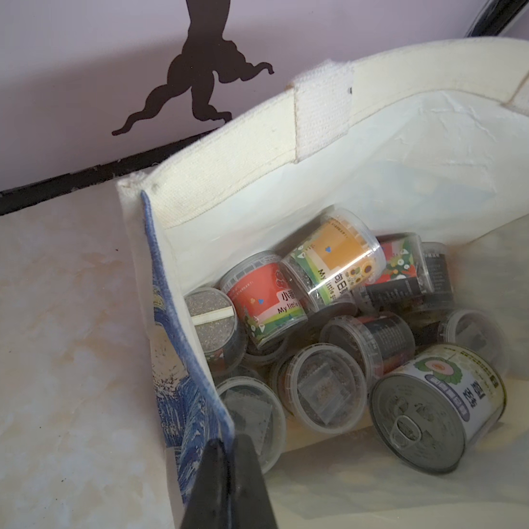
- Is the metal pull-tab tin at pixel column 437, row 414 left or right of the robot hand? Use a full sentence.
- To line up with the metal pull-tab tin at pixel column 437, row 414, the gripper must shift right.
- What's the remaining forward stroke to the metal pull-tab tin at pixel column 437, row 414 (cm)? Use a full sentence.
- In the gripper's forward direction, the gap from the tips to the metal pull-tab tin at pixel column 437, row 414 measures 11.5 cm.
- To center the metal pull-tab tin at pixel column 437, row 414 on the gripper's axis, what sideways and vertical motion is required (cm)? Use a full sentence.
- Aligning the claw with the metal pull-tab tin at pixel column 437, row 414 in the end effector's frame takes 16.6 cm to the right and 11.3 cm down.
